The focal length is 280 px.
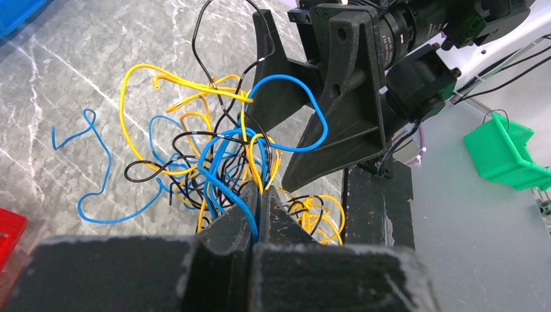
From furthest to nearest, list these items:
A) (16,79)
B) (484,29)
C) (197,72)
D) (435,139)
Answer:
(435,139)
(197,72)
(16,79)
(484,29)

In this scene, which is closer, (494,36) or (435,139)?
(494,36)

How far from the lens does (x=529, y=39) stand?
1.124 ft

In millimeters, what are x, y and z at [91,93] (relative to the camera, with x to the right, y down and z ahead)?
(-204, -72, 309)

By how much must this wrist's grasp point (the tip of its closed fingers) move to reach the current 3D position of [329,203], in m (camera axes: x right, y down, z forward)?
(0.079, 0.043, 0.225)

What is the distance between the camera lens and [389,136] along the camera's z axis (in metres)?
0.460

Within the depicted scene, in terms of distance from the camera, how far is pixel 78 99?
29.9cm

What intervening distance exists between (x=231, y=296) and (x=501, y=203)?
2.235 ft

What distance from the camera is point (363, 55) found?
0.547 ft

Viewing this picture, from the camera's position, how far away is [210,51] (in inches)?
16.72

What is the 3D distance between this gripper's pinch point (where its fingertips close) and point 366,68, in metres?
0.098

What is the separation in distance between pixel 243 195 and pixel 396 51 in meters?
0.172

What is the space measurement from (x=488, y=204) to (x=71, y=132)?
676 millimetres

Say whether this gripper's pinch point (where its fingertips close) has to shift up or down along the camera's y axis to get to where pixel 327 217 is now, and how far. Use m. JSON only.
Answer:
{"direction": "down", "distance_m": 0.059}

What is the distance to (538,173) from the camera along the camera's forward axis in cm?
53.5

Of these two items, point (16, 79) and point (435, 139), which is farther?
point (435, 139)

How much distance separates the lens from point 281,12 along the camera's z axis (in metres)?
0.570

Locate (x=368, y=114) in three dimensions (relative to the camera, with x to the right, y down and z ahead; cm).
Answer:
(6.6, -3.1, 19.6)

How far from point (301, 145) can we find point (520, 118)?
0.924 m

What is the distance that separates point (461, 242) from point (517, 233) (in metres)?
0.185

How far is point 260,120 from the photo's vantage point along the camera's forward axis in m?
0.275

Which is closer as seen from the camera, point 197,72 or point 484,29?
point 484,29

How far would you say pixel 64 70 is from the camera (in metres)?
0.309

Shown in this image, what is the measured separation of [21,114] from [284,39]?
1.335 feet

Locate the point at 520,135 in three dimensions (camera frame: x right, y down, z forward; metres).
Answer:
(0.544, -0.049, 0.613)

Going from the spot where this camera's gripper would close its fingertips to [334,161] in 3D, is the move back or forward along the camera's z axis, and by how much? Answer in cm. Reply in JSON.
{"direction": "forward", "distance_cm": 6.1}

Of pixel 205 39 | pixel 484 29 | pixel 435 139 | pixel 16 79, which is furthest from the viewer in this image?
pixel 435 139
